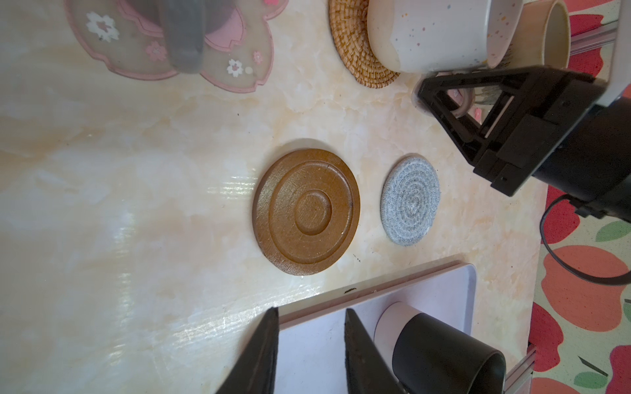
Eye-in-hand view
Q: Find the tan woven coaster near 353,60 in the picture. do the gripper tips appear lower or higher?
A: Lower.
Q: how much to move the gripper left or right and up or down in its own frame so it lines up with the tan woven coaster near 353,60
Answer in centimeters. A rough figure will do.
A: Right: 4 centimeters and up: 10 centimeters.
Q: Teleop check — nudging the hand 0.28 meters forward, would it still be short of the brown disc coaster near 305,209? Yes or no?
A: No.
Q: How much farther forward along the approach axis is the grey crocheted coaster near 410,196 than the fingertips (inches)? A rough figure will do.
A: 7 inches.
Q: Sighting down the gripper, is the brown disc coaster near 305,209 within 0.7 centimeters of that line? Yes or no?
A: No.
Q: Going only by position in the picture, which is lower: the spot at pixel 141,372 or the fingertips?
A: The spot at pixel 141,372.
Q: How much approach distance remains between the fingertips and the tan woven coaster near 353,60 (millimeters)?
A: 183 millimeters.
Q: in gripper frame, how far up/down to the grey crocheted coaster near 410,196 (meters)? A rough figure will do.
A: Down: 0.04 meters.
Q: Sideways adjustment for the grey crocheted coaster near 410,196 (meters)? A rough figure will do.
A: Right: 0.13 meters.
